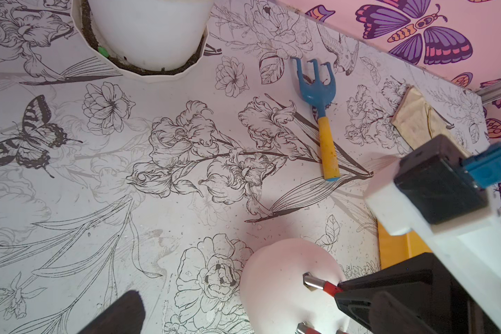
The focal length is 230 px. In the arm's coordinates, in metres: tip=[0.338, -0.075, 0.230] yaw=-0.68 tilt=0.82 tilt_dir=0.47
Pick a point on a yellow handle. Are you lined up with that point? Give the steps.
Yellow handle: pixel (328, 152)
Going straight down, the gripper lands at: (187, 262)
Gap right in the picture: about 0.210 m
Gap up in the picture: about 0.156 m
Picture right, in the arm's axes = (cos(yaw), sin(yaw)) = (cos(-0.68), sin(-0.68)) = (0.778, -0.629)
Picture up, in the arm's axes = (-sin(yaw), cos(yaw)) = (0.629, 0.778)
Move = gap right * picture right + gap up * picture up = 0.210 * (0.778, -0.629) + 0.156 * (0.629, 0.778) = (0.262, -0.011) m
Goal = tip + move = (0.338, -0.075) + (0.262, -0.011) = (0.600, -0.086) m
Length of the move = sqrt(0.262^2 + (-0.011)^2) = 0.262 m
Lined up (within 0.02 m)? 0.262 >= 0.02, so no
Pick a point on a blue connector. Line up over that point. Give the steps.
Blue connector: pixel (495, 165)
Going straight down, the gripper lands at: (187, 262)
Gap right in the picture: about 0.092 m
Gap up in the picture: about 0.053 m
Picture right, in the arm's axes = (cos(yaw), sin(yaw)) = (cos(-0.68), sin(-0.68)) = (0.778, -0.629)
Picture up, in the arm's axes = (-sin(yaw), cos(yaw)) = (0.629, 0.778)
Move = gap right * picture right + gap up * picture up = 0.092 * (0.778, -0.629) + 0.053 * (0.629, 0.778) = (0.105, -0.017) m
Goal = tip + move = (0.338, -0.075) + (0.105, -0.017) = (0.443, -0.092) m
Length of the move = sqrt(0.105^2 + (-0.017)^2) = 0.106 m
Lined up already (within 0.02 m)? 0.106 >= 0.02, so no
